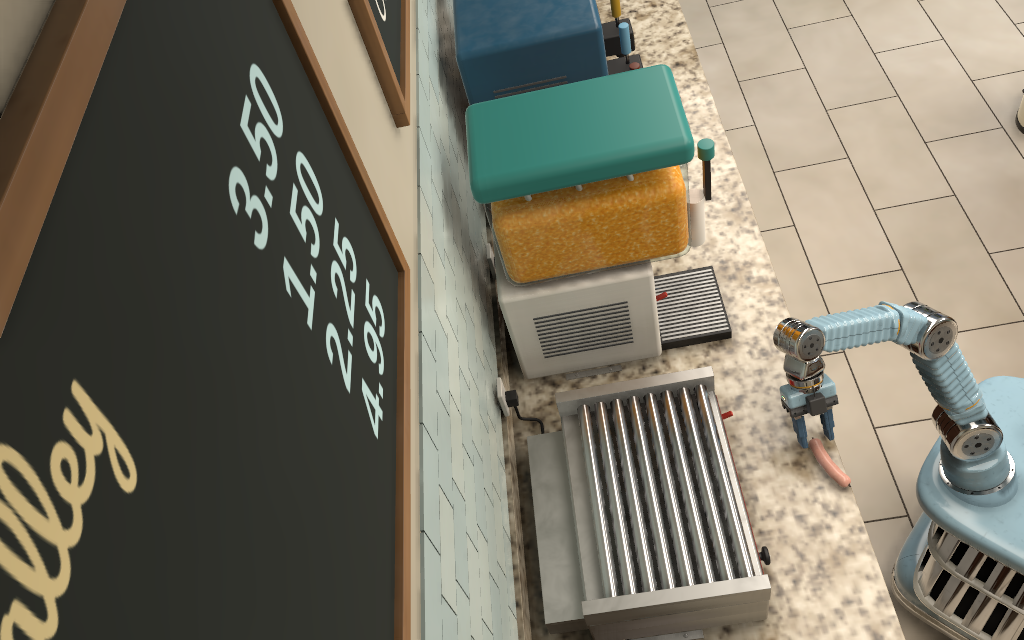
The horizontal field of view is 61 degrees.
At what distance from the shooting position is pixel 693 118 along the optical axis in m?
2.43

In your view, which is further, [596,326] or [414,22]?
[596,326]

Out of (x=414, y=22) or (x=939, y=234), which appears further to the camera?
(x=939, y=234)

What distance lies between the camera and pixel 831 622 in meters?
1.55

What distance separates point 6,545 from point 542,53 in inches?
63.64

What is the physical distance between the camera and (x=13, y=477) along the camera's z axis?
36.0cm

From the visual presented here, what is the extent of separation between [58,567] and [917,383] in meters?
2.85

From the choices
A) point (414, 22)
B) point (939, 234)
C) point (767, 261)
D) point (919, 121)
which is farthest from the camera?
point (919, 121)

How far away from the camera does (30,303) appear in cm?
39.1

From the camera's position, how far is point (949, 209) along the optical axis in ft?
10.47

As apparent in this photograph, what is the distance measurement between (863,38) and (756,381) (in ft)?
8.64

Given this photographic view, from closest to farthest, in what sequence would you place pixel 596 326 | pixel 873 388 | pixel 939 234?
1. pixel 596 326
2. pixel 873 388
3. pixel 939 234

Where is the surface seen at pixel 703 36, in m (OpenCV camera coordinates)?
(0.905, -1.340, 4.097)

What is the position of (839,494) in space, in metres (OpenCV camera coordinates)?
(0.639, 0.340, 1.691)

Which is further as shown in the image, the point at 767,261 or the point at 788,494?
the point at 767,261

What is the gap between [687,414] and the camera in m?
1.70

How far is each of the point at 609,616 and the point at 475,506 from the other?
1.086 ft

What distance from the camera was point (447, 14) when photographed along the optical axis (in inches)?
87.58

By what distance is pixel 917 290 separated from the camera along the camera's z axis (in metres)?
3.00

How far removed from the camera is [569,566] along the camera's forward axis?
1648 millimetres

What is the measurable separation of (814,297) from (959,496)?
1.16 metres

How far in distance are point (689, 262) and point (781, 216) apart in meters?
1.38

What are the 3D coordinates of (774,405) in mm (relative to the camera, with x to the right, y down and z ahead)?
(556, 181, 1836)
